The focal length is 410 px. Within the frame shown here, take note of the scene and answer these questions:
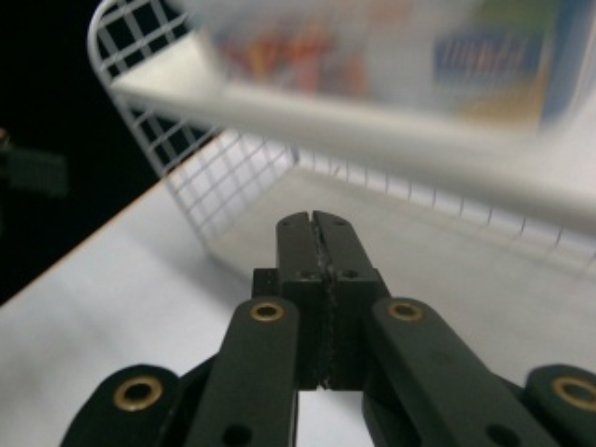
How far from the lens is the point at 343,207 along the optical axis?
0.413 meters

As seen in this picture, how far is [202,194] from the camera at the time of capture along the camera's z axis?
1.694 feet

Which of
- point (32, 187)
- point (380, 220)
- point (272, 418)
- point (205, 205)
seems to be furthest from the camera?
point (205, 205)

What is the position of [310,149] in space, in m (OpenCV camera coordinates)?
(0.005, -0.035, 0.192)

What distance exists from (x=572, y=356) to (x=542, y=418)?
0.854 ft

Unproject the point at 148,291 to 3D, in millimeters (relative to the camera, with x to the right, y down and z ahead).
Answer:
(-160, 72, 423)

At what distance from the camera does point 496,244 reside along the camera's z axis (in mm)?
337

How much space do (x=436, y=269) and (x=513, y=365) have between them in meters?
0.090

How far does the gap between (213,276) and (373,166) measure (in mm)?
282

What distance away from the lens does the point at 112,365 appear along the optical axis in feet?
1.207

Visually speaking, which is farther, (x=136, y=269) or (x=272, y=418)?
(x=136, y=269)

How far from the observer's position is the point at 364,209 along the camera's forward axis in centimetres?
40.4

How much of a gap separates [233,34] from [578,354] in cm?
28.2

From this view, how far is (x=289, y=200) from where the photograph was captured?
0.445m

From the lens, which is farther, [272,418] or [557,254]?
[557,254]

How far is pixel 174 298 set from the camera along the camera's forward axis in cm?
40.7

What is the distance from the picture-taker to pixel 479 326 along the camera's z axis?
29.3cm
